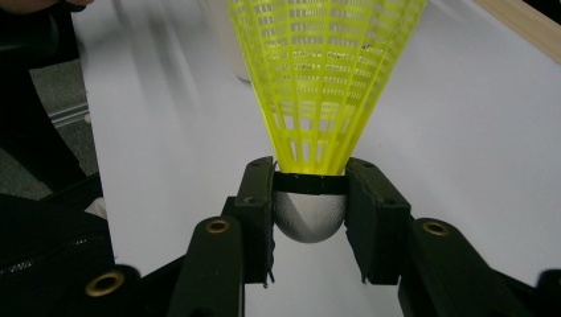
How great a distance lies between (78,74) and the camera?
51.59 inches

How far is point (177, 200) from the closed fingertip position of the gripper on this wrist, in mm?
182

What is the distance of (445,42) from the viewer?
13.83 inches

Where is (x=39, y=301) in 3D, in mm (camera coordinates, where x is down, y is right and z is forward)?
(129, -218, 259)

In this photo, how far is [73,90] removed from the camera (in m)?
1.260

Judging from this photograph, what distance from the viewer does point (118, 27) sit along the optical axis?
382 mm

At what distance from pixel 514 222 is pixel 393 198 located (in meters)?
0.240

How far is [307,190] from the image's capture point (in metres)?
0.081

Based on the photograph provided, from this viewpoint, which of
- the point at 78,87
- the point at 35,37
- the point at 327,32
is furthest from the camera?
the point at 78,87

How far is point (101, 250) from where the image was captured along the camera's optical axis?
0.285 meters

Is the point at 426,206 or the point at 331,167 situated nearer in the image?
the point at 331,167

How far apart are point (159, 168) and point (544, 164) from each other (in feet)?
1.194

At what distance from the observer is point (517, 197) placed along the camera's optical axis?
25.2cm

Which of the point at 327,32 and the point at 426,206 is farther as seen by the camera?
the point at 426,206

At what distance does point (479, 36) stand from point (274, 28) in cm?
39.5

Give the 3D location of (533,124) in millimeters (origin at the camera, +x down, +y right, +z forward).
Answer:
(-35, 258, 289)

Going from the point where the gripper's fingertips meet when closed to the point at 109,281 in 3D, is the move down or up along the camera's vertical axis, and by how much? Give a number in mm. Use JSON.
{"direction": "down", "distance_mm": 17}

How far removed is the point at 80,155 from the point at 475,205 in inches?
49.66

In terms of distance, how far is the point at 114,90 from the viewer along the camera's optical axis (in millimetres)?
328

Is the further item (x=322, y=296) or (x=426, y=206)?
(x=426, y=206)

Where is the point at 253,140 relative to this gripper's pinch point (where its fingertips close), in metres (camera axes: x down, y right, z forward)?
(-0.027, -0.035, 0.177)

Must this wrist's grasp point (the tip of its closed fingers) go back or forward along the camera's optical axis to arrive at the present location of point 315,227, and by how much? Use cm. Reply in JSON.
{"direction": "back", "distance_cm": 2.5}

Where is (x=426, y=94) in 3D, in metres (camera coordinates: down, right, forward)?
(-0.071, 0.161, 0.312)

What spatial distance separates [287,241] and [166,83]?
0.746 ft

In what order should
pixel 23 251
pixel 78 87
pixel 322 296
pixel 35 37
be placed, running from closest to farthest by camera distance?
pixel 322 296 → pixel 23 251 → pixel 35 37 → pixel 78 87

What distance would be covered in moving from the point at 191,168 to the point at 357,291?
182mm

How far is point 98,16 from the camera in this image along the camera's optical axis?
0.394 meters
